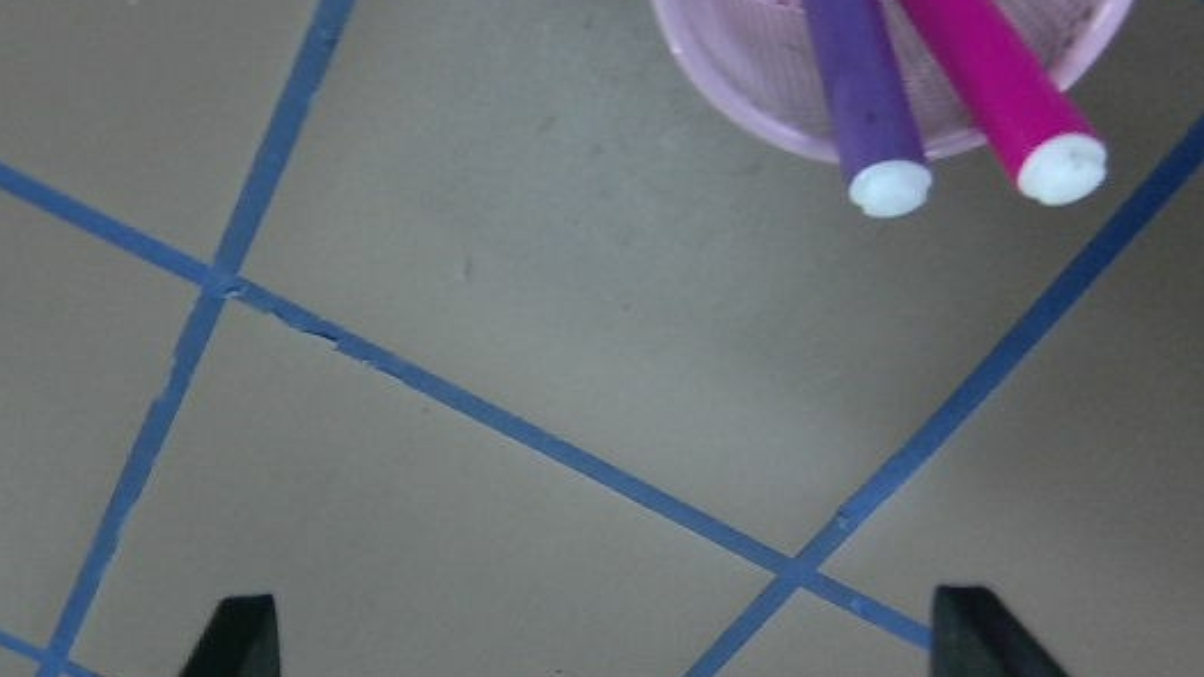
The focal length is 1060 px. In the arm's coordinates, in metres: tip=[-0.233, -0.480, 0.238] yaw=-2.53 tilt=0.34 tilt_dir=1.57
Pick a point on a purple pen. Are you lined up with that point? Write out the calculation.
Purple pen: pixel (835, 1)
Going straight down, the gripper lands at: (682, 141)
Offset right in the picture ≈ 0.039 m
Offset up in the picture ≈ 0.069 m
Picture right, in the arm's axes = (cos(yaw), sin(yaw)) = (cos(-2.53), sin(-2.53)) = (-0.819, -0.574)
Picture up, in the arm's axes = (-sin(yaw), cos(yaw)) = (0.574, -0.819)
Move = offset right · picture right + offset up · picture up = 0.039 · (-0.819, -0.574) + 0.069 · (0.574, -0.819) = (0.008, -0.079) m
New position = tip + move = (-0.233, -0.480) + (0.008, -0.079) = (-0.225, -0.559) m
Length of the move = √(0.008² + (-0.079)²) = 0.079 m
Lined up (within 0.02 m)? 0.079 ≥ 0.02, so no
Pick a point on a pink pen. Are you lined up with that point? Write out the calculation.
Pink pen: pixel (957, 19)
Going straight down, the gripper lands at: (682, 141)
Offset right in the picture ≈ 0.065 m
Offset up in the picture ≈ 0.067 m
Picture right, in the arm's axes = (cos(yaw), sin(yaw)) = (cos(-2.53), sin(-2.53)) = (-0.819, -0.574)
Picture up, in the arm's axes = (-sin(yaw), cos(yaw)) = (0.574, -0.819)
Move = offset right · picture right + offset up · picture up = 0.065 · (-0.819, -0.574) + 0.067 · (0.574, -0.819) = (-0.015, -0.092) m
New position = tip + move = (-0.233, -0.480) + (-0.015, -0.092) = (-0.248, -0.572) m
Length of the move = √((-0.015)² + (-0.092)²) = 0.093 m
Lined up (within 0.02 m)? 0.093 ≥ 0.02, so no
